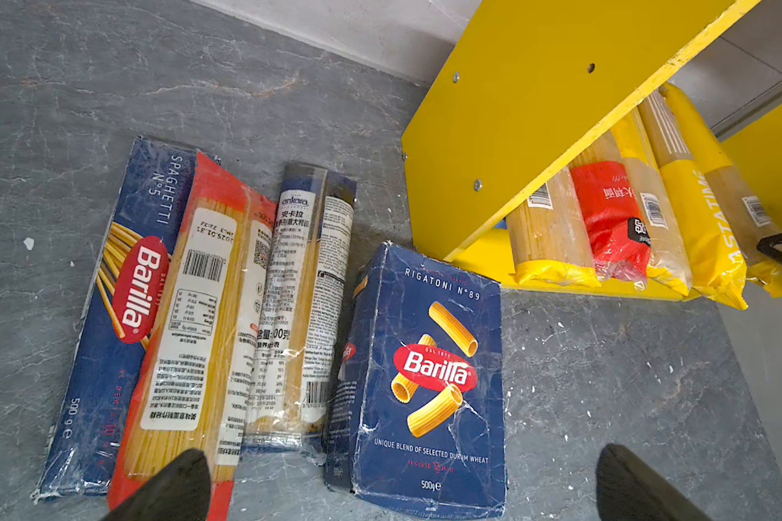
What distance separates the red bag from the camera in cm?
36.0 centimeters
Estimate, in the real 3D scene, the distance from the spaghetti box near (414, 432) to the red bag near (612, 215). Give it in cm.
24.9 centimeters
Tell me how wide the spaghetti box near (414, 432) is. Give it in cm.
15.1 centimeters
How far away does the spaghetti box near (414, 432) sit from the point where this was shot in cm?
32.4 centimeters
